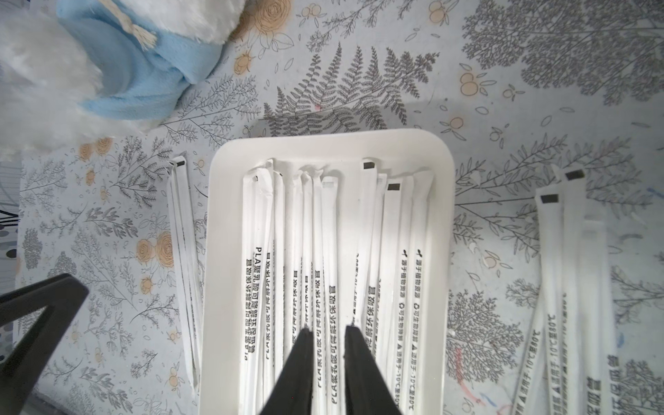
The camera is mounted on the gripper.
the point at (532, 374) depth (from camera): 15.3 centimeters
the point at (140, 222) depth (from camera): 28.6 centimeters
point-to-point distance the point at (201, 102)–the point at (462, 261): 29.0 centimeters
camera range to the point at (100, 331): 31.0 centimeters
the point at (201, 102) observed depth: 25.6 centimeters
